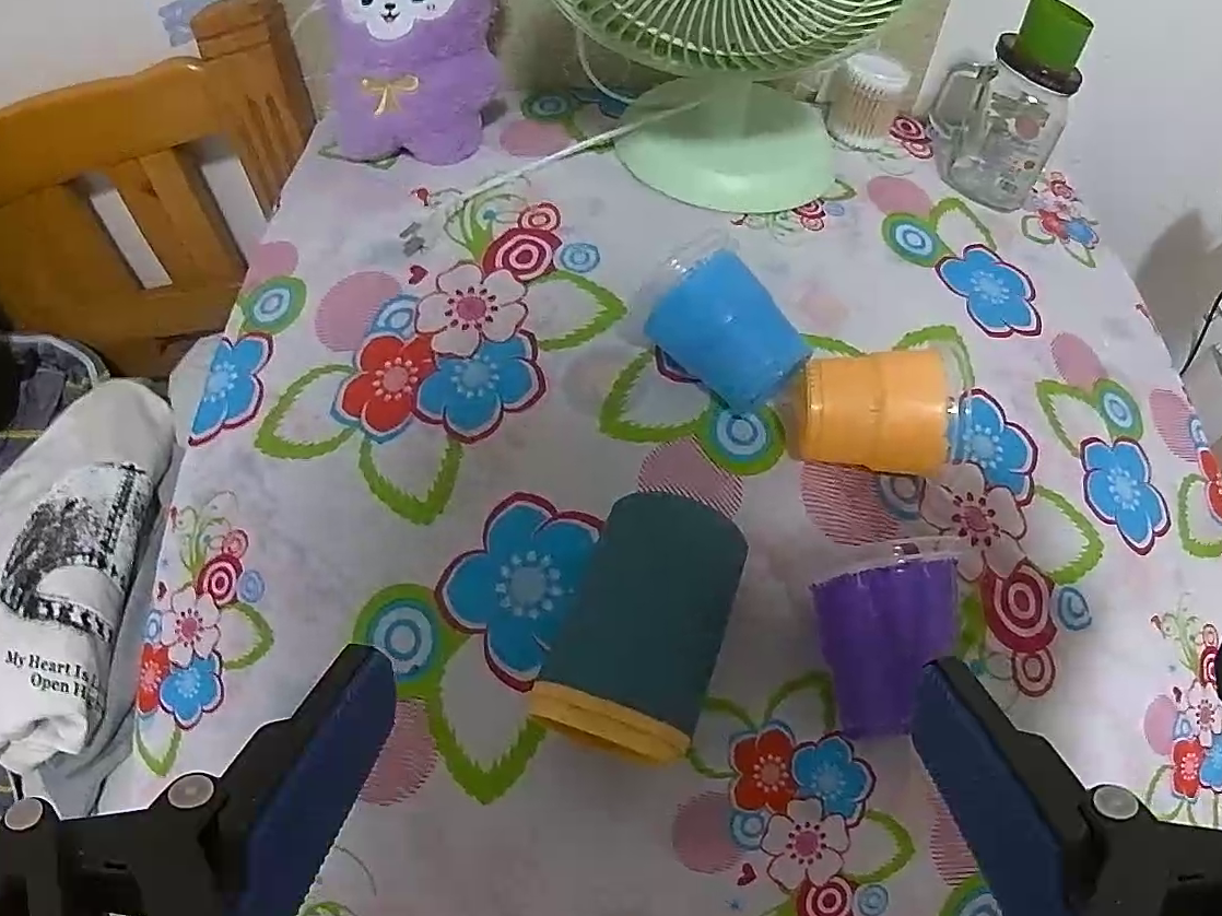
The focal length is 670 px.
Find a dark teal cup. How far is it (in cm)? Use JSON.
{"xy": [653, 610], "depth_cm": 26.3}
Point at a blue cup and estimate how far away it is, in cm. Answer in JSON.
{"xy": [724, 326], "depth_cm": 33.2}
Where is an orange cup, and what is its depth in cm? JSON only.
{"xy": [878, 408], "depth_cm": 31.2}
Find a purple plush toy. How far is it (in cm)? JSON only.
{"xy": [413, 30], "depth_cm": 37.7}
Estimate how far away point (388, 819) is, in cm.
25.9
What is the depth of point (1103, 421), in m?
0.387
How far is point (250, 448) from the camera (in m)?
0.344
